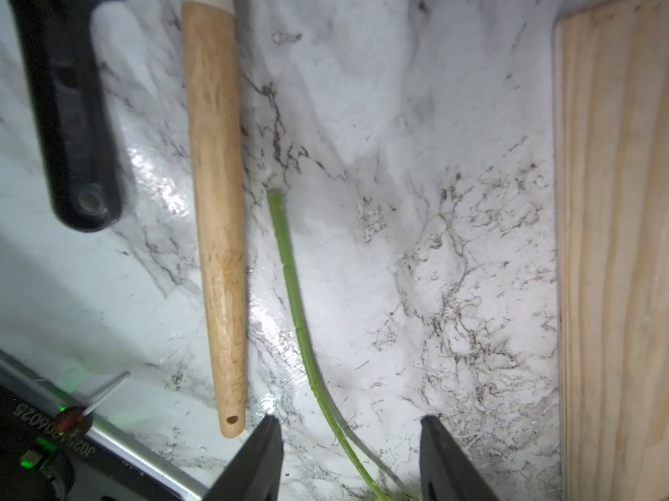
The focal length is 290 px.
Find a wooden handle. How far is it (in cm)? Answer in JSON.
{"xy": [219, 225], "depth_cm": 11.1}
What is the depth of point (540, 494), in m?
0.30
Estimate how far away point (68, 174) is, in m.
0.10
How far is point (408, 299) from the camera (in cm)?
16.3
